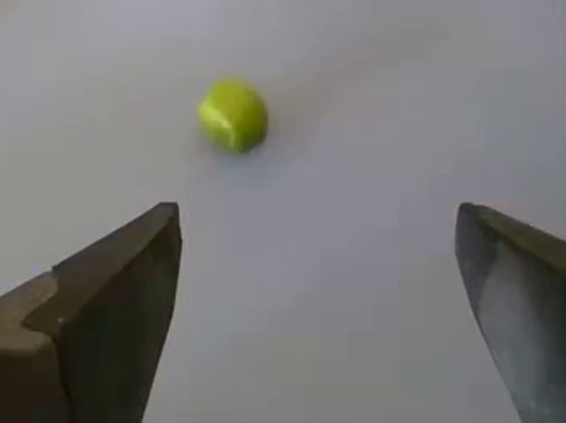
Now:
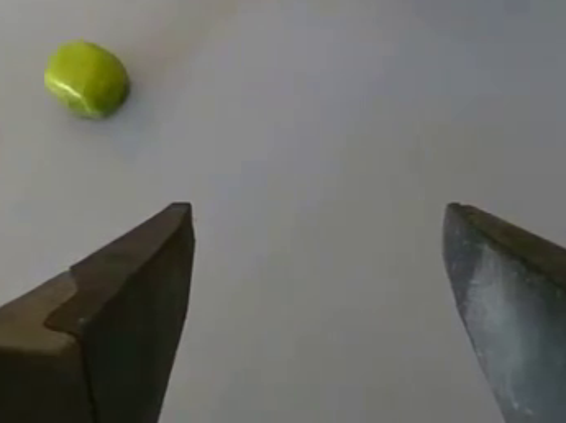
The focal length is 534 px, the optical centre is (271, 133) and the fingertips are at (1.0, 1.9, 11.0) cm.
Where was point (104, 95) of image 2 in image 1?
[249, 131]
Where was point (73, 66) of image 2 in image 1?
[228, 99]
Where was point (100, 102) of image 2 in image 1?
[245, 137]
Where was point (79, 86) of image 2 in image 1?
[231, 118]
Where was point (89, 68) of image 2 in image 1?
[242, 103]
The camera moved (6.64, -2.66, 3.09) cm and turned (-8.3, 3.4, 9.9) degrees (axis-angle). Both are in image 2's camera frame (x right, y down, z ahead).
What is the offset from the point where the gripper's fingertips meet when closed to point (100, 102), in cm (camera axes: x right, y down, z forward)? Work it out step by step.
Same point in image 1: (245, 137)
Lens distortion: small
With the camera's turn undone = (245, 137) rotated by (8.3, -3.4, -9.9) degrees = (207, 67)
Disparity in x = 207 - 100 = 107 px
Pixels from centre = 207 - 271 = -64 px
Depth = (focal length · move right - pixels from centre · move ahead) / disparity = (534 · 6.64 - (-64) · 3.09) / 107 = (3545.76 - (-197.76)) / 107 = 3743.52 / 107 = 35.0 cm
Right of the camera = (x - centre x) · depth / focal length = (100 - 271) · 35.0 / 534 = -11.2 cm
Down from the camera = (y - centre y) · depth / focal length = (102 - 133) · 35.0 / 534 = -2.0 cm
From the fingertips = (right, down, depth) - fingertips = (-11.2, -2.0, 35.0) - (1.0, 1.9, 11.0) = (-12.2, -3.9, 24.0) cm
Is that point where the fingertips would close? no
